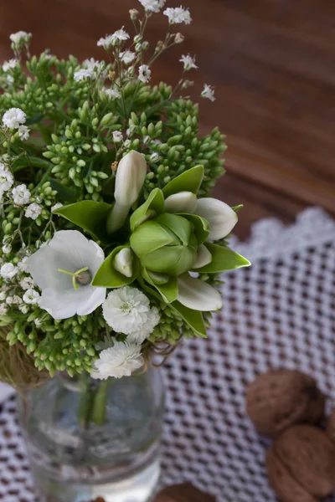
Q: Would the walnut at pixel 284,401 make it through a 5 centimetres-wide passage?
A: Yes.
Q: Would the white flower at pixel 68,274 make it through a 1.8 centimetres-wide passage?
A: No.
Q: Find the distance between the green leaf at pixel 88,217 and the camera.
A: Approximately 37 centimetres.
